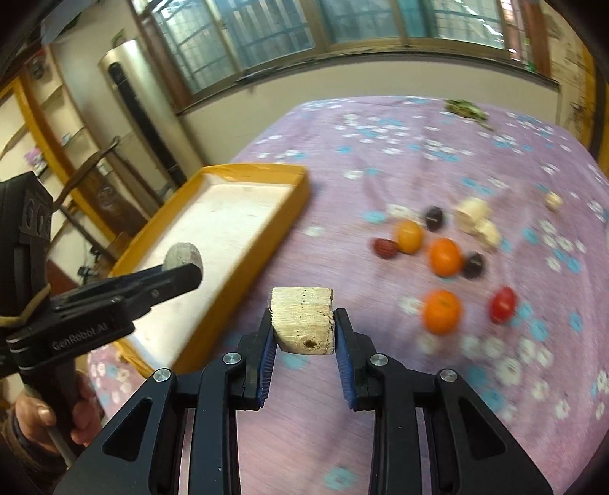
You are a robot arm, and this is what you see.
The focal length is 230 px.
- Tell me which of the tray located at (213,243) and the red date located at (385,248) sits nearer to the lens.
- Weighing the tray located at (213,243) against the red date located at (385,248) for camera distance, the nearer is the red date.
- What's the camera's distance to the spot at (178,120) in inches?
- The spot at (178,120) is at a depth of 62.4 in.
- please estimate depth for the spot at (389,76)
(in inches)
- The photo places the spot at (389,76) at a depth of 35.2 in.
